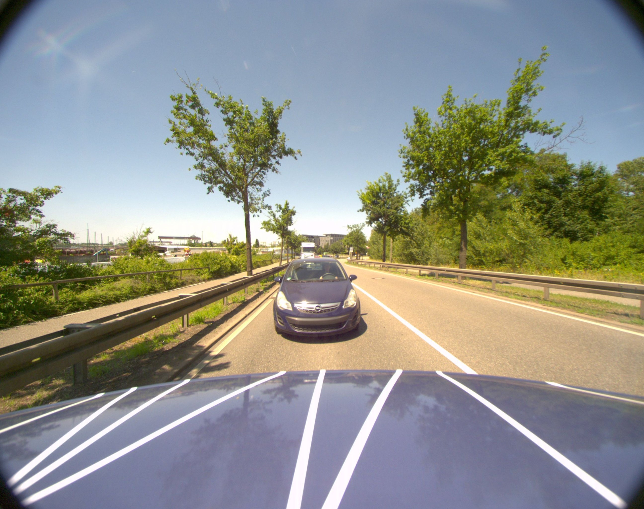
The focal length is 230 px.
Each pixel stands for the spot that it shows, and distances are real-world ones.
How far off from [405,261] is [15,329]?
31.4 meters

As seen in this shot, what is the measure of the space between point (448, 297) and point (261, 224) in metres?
18.4

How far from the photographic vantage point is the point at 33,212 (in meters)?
6.99

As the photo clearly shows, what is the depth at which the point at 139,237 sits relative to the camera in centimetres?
1630

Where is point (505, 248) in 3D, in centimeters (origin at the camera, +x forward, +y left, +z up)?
(1627, -1312, 58)

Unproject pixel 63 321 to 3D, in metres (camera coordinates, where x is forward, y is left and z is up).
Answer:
(5.48, 6.30, -1.57)

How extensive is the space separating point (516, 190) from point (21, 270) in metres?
39.0

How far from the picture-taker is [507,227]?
19737 millimetres

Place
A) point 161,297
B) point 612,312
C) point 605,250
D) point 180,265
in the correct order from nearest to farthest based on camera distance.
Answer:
point 612,312
point 161,297
point 180,265
point 605,250

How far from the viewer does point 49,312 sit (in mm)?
5339

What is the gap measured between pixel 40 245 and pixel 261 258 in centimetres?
2467

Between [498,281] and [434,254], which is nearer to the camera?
[498,281]

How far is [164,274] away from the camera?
9358mm

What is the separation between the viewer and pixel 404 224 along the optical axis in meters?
22.0

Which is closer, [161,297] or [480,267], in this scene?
[161,297]

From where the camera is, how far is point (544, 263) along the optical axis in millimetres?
14247

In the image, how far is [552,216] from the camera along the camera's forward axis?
68.0 ft

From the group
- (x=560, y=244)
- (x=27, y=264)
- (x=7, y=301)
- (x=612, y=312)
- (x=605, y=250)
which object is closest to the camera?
(x=7, y=301)

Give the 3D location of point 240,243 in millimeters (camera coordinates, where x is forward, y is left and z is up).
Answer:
(28624, 10470, 1745)

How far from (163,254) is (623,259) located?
3097cm

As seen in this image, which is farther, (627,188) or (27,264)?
(627,188)

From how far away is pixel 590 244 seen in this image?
15.1 metres

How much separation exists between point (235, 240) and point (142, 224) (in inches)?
462
